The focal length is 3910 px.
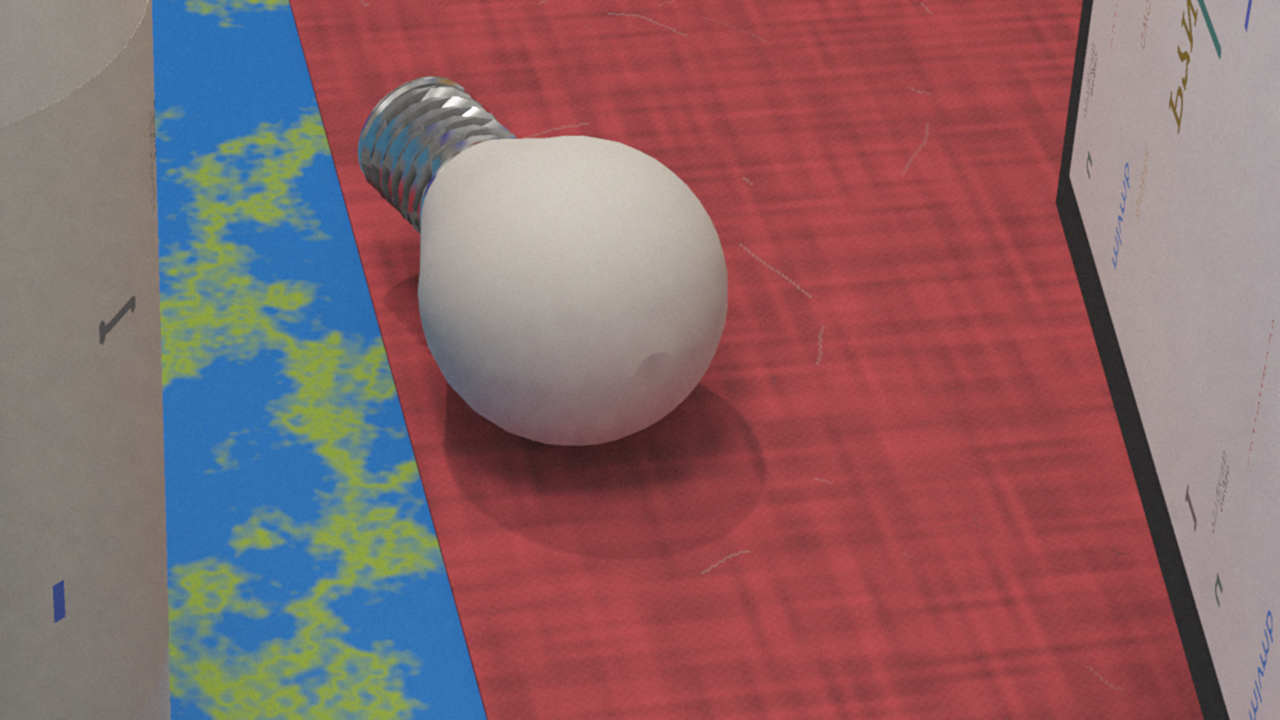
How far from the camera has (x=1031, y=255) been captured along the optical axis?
0.764m

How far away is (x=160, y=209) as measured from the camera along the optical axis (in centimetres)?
76.4

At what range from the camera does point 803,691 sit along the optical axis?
656 millimetres

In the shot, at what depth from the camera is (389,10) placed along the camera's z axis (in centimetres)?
82.7

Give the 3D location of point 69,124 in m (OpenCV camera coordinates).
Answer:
(-0.075, -0.031, 0.511)

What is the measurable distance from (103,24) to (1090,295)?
0.162 m

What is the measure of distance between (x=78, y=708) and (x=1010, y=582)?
0.610 ft

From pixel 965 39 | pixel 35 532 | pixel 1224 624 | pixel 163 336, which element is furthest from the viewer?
pixel 965 39

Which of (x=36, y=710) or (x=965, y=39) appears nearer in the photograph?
(x=36, y=710)

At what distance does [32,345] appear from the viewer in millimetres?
524

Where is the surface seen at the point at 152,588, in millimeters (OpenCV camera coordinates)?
(-72, 34, 579)

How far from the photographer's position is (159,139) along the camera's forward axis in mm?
785

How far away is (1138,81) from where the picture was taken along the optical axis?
0.552 m

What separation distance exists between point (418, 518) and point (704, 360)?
58 mm

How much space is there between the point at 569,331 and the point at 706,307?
27 mm

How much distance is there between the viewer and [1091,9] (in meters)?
0.586

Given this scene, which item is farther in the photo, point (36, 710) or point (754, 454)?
point (754, 454)
